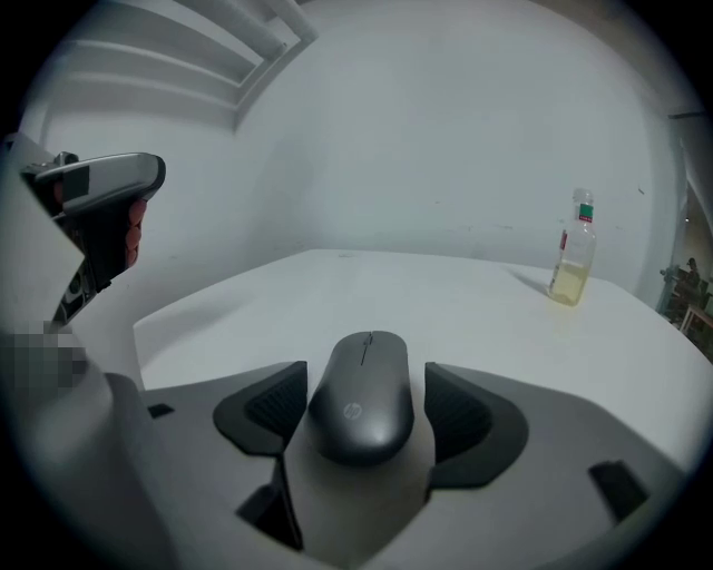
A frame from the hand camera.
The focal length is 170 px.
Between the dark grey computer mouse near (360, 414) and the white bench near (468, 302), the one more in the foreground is the dark grey computer mouse.
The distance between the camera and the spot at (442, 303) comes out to 0.237 m.
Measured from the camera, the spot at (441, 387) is 0.070 m away.
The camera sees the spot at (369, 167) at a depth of 0.542 m.
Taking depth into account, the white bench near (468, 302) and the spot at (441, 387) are 0.211 m apart.
